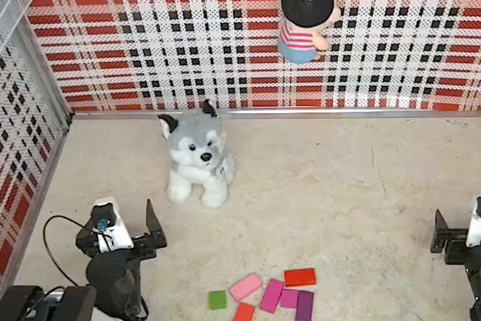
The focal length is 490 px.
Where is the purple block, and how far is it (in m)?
(304, 310), 0.913 m
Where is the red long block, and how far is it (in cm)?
(244, 314), 89.9 cm
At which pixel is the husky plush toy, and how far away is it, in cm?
(202, 163), 94.6 cm
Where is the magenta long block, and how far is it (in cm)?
(272, 293), 93.7 cm
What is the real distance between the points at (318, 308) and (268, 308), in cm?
9.4
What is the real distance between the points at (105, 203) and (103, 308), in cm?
15.9
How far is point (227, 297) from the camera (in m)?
0.930
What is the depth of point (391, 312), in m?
0.917
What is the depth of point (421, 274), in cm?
95.9
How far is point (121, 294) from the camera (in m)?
0.712
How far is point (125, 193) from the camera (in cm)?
109.4
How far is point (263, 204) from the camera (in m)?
1.077
